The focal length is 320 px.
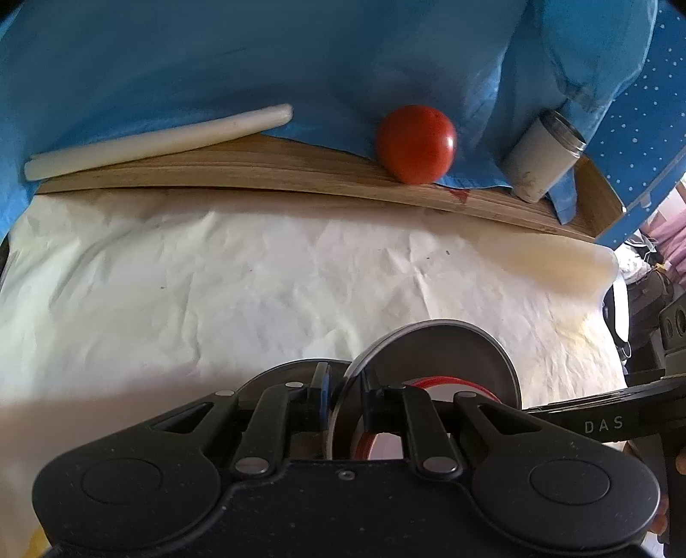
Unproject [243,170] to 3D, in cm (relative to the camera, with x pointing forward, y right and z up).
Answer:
(22.6, -8.0, 9.7)

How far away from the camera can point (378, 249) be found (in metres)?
0.311

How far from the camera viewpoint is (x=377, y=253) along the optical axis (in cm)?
30.9

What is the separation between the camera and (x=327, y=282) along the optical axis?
0.908ft

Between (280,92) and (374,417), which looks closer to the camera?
(374,417)

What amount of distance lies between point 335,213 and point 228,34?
194mm

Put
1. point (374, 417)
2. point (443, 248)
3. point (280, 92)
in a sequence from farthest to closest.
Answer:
point (443, 248), point (280, 92), point (374, 417)

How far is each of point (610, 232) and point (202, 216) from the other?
0.668 metres

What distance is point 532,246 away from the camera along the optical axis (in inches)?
14.01

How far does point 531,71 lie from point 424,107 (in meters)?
0.148

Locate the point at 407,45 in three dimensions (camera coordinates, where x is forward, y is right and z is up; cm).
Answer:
(19.3, 4.8, 19.8)

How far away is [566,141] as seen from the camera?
0.842 feet

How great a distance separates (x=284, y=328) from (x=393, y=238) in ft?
0.486

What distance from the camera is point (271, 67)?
0.691 ft

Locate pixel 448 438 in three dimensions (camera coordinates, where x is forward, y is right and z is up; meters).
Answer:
(0.070, 0.025, -0.035)

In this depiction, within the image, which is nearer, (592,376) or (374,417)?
(374,417)

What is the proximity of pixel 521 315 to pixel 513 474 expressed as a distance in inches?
12.94

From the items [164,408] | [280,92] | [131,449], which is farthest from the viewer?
[280,92]

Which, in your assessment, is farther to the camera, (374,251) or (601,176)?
(601,176)

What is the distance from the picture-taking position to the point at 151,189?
0.249 meters

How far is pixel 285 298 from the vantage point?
0.845 ft

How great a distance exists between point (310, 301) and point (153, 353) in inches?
5.25

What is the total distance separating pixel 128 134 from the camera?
0.187 m
